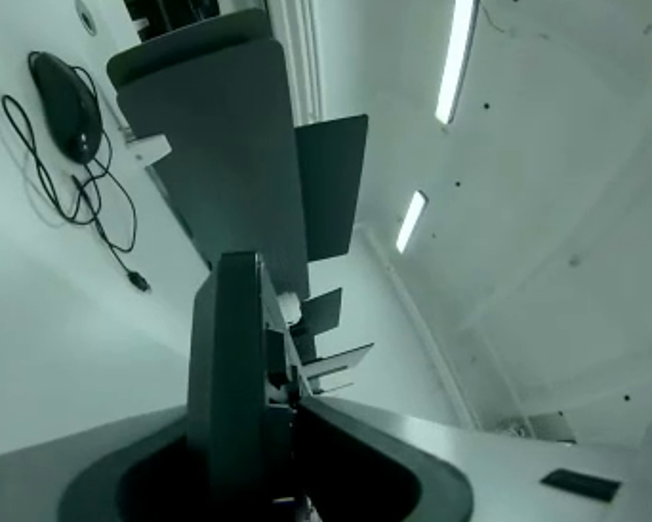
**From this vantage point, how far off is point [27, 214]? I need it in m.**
~0.123 meters

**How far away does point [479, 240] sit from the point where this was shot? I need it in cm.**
~374.0 centimeters

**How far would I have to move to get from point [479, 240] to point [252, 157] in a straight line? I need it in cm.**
~391.2 centimeters

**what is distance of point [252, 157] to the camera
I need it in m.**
~0.468 meters

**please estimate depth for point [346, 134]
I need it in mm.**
~665 millimeters

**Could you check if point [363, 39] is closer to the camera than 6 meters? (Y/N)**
Y

